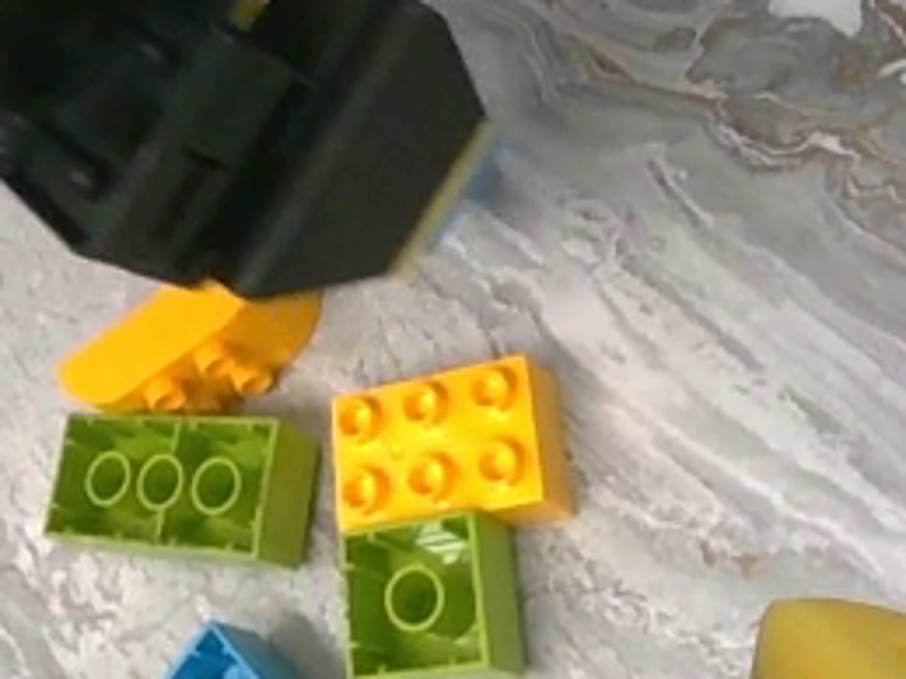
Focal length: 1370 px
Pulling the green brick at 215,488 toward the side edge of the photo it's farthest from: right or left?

right

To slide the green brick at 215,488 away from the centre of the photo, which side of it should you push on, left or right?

right

